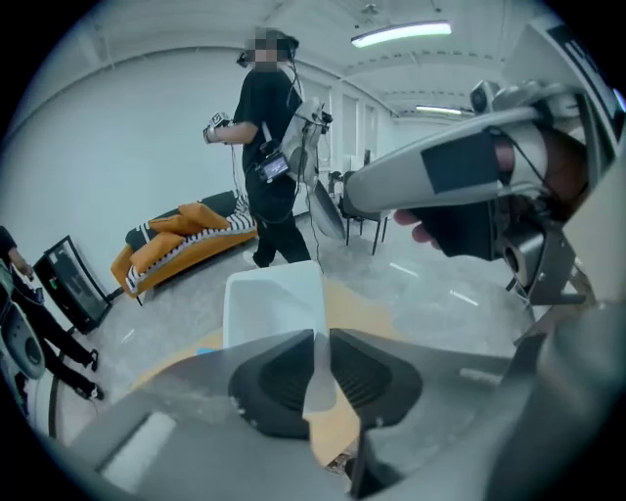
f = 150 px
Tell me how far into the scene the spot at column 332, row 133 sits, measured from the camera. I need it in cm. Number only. 244.9
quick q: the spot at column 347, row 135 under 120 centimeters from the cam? nope
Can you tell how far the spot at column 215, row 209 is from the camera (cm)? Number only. 156.0
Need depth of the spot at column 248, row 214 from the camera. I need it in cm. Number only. 153.2
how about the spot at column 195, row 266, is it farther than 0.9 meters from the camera yep
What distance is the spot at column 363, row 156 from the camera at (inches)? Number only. 123.9
